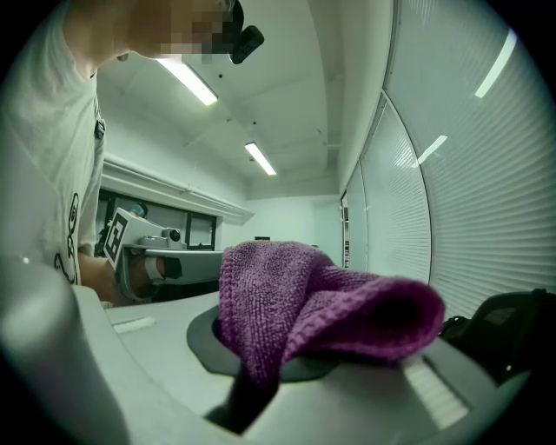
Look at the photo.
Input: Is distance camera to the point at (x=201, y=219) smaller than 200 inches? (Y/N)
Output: Y
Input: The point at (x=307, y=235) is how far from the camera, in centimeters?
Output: The distance from the camera to the point at (x=307, y=235) is 370.2 centimeters.
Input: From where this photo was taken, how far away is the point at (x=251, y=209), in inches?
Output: The camera sees the point at (x=251, y=209) at a depth of 175.8 inches.
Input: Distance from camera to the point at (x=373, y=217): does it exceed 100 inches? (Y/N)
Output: N
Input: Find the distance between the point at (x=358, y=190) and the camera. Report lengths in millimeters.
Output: The point at (x=358, y=190) sits 1870 millimeters from the camera.
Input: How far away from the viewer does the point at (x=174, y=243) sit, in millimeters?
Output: Relative to the camera, the point at (x=174, y=243) sits at a depth of 162 millimeters.
